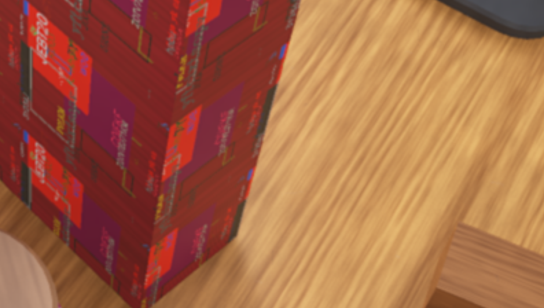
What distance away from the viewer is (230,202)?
47.9cm

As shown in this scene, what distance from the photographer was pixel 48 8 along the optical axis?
396 millimetres

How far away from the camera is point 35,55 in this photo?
422mm

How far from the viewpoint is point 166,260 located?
466 mm

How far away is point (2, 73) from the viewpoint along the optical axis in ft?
1.478

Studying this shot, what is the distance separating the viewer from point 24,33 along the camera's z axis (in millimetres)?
419
